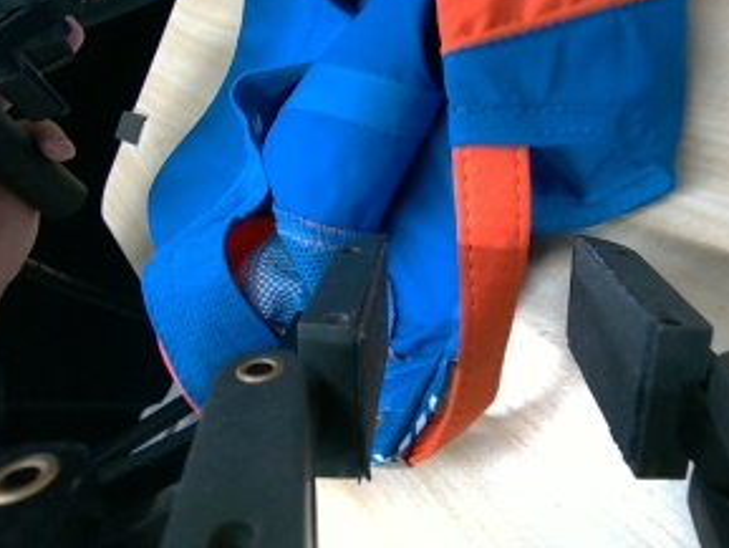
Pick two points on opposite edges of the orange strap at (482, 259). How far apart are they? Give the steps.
Real span ≈ 6.4 cm
Opposite edges: (456, 436), (499, 147)
Span in pixels = √((499 - 456)² + (436 - 147)²) = 292 px
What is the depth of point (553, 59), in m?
0.106
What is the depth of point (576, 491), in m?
0.117
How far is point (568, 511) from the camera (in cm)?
11.7
